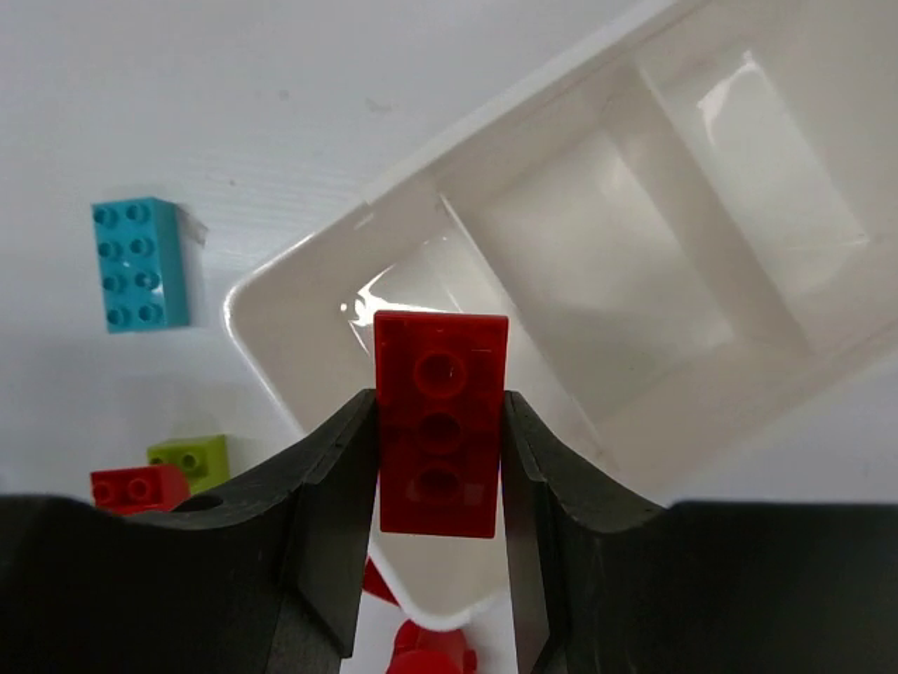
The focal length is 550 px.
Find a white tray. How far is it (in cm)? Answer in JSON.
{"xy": [671, 207], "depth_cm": 24.9}
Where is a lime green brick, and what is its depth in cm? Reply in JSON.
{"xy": [201, 457], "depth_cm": 26.6}
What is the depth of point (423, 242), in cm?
26.7
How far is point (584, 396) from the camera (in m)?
0.271
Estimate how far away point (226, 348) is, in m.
0.282
